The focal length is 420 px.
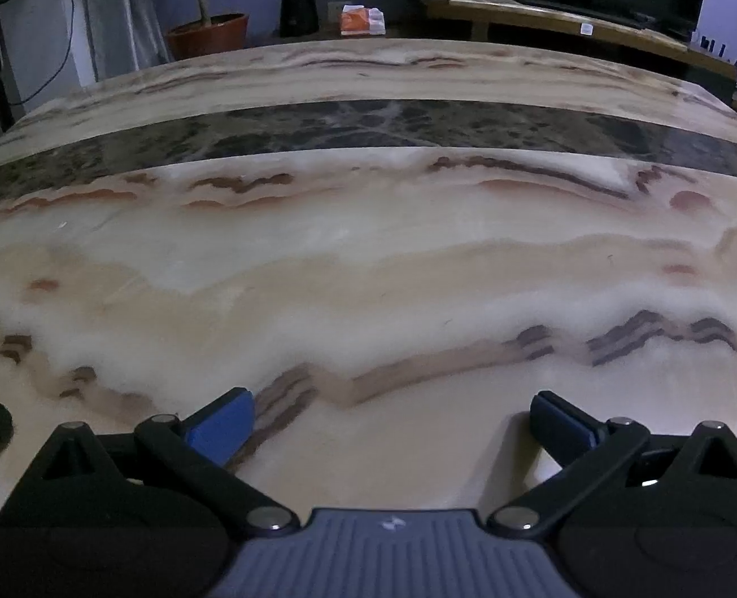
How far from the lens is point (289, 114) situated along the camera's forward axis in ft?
1.14

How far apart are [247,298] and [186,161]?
171 millimetres

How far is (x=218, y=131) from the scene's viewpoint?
33.4 centimetres

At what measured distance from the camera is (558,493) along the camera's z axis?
6.1 centimetres

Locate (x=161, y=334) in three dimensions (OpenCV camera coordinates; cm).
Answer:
(-9.9, 1.7, 18.4)

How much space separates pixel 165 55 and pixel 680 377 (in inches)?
61.14

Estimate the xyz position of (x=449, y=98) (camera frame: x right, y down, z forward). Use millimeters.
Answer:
(76, -193, 367)

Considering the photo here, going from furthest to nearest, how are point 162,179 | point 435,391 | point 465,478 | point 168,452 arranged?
point 162,179, point 435,391, point 465,478, point 168,452

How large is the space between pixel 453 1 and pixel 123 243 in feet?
3.41

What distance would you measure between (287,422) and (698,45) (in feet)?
6.26

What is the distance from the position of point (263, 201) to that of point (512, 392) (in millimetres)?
183

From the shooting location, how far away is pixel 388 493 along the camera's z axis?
0.13 metres

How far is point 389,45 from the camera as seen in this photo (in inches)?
20.43

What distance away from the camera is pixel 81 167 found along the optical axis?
318 mm

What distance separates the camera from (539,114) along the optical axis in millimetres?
349

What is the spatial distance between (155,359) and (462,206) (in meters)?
0.19

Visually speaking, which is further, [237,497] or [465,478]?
[465,478]

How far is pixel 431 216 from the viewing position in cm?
23.6

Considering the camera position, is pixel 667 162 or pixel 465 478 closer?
pixel 465 478

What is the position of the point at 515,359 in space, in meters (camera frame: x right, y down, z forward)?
(0.062, 0.026, 0.170)

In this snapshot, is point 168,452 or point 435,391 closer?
point 168,452

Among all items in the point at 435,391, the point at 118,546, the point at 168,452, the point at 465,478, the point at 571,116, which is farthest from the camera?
the point at 571,116

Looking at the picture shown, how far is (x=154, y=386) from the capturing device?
165 mm
